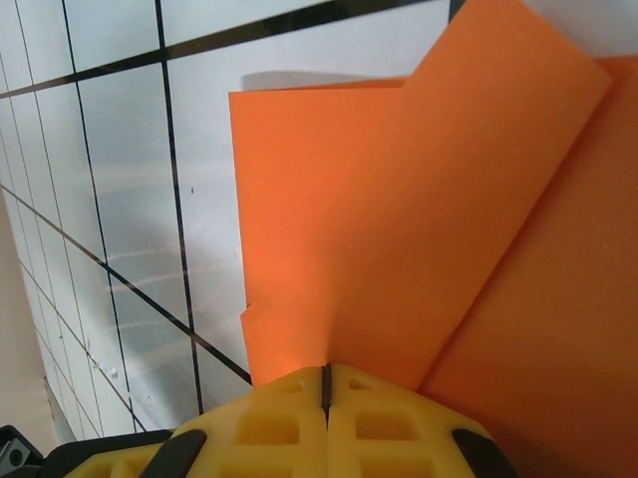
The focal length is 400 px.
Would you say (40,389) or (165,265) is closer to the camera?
(165,265)

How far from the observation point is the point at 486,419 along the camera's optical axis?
0.222 ft

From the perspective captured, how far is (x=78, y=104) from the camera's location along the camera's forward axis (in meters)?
0.198

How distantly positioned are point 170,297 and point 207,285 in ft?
0.117

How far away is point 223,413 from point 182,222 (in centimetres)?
8.5

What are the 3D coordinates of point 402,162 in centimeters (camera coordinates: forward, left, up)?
(6.7, -1.4, 1.4)

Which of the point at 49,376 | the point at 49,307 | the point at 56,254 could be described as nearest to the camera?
the point at 56,254

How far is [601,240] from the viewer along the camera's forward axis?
50 millimetres

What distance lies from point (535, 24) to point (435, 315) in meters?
0.046

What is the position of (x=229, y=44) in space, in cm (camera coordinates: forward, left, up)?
(9.8, 2.2, 5.0)

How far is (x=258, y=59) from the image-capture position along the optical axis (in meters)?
0.091

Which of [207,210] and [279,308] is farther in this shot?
[207,210]

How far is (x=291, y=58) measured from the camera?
0.274ft

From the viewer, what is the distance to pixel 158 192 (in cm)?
14.9

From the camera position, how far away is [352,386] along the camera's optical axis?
0.079 metres

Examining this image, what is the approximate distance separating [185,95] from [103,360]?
23.7 cm

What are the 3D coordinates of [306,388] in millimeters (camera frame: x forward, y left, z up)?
(78, 2, -29)

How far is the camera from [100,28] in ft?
0.511

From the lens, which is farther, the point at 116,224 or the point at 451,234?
the point at 116,224

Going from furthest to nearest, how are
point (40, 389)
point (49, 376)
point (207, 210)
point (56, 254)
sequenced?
point (40, 389)
point (49, 376)
point (56, 254)
point (207, 210)

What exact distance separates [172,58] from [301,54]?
59 mm

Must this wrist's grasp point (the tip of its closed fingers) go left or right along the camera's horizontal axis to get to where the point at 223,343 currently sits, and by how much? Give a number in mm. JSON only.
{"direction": "left", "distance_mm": 35}

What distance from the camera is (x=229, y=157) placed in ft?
0.356

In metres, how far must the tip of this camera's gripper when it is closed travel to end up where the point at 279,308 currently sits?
0.023

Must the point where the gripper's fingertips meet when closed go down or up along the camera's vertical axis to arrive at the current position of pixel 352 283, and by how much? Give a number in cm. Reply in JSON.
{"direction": "up", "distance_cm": 2.6}

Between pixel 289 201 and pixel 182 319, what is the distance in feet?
0.299

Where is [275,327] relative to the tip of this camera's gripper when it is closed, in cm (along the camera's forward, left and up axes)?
(1.3, 1.4, 1.2)
